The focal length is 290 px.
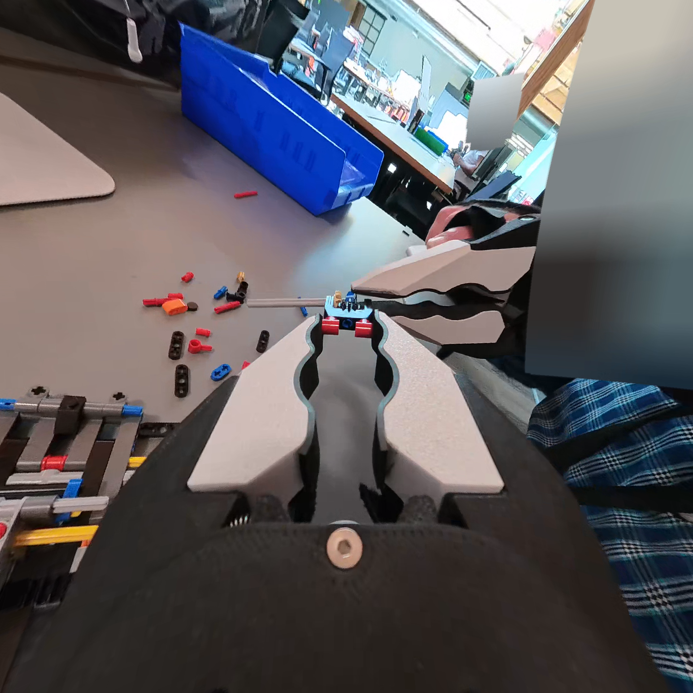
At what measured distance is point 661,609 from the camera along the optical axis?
13.3 cm

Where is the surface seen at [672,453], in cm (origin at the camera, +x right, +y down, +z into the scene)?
(18.4, 6.0, 16.4)

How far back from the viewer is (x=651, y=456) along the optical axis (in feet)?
0.562

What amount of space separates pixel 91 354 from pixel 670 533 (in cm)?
33.0

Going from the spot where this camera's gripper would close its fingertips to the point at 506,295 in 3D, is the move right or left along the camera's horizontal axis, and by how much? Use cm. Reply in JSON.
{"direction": "right", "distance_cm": 10.4}

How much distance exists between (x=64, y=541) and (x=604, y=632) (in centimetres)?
16.1

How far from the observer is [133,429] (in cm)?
15.3

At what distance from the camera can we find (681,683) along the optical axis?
0.387ft

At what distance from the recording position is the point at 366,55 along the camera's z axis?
15.931 ft

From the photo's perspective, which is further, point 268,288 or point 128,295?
point 268,288

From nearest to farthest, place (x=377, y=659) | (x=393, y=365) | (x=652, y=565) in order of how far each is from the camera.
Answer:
(x=377, y=659) → (x=393, y=365) → (x=652, y=565)

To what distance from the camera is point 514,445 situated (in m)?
0.071

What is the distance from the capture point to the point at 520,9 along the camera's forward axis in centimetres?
400.4

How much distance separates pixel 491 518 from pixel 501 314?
0.151m

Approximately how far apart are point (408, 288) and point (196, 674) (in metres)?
0.148

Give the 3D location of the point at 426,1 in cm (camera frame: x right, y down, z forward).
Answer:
(117.8, -508.2, 428.5)

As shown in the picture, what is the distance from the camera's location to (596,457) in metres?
0.200

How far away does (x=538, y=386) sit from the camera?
31.6 centimetres

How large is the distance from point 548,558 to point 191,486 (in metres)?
0.070

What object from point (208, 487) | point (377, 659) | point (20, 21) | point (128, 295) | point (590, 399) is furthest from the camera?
point (20, 21)

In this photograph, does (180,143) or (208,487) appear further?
(180,143)

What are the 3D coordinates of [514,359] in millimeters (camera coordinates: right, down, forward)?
(166, 13, 287)

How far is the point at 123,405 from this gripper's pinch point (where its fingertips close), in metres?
0.125

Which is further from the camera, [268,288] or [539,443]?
[268,288]

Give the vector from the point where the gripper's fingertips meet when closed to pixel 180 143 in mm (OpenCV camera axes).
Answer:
(-225, -260, 243)

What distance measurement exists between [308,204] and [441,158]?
2.351m

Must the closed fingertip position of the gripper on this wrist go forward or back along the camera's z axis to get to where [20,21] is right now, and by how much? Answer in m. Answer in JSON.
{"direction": "forward", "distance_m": 0.208}
